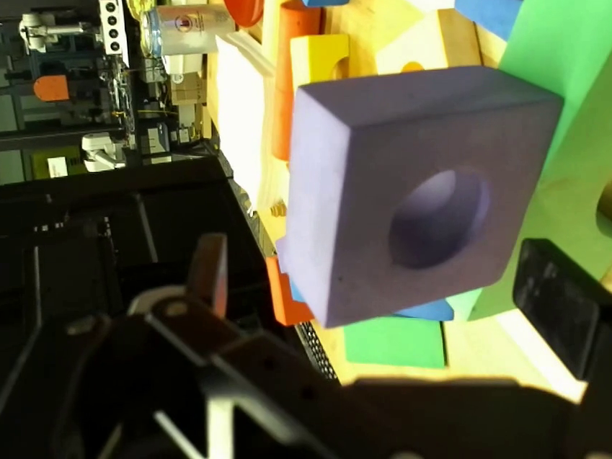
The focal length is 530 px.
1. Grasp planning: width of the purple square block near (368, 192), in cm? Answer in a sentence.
The breadth of the purple square block near (368, 192) is about 8.4 cm.
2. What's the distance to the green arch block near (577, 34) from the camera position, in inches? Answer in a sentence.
The camera sees the green arch block near (577, 34) at a depth of 6.3 in.
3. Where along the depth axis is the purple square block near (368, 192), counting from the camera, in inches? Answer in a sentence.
Measured from the camera, the purple square block near (368, 192) is 5.9 in away.
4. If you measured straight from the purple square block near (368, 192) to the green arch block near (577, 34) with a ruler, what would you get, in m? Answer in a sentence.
The actual distance between the purple square block near (368, 192) and the green arch block near (577, 34) is close to 0.080 m.
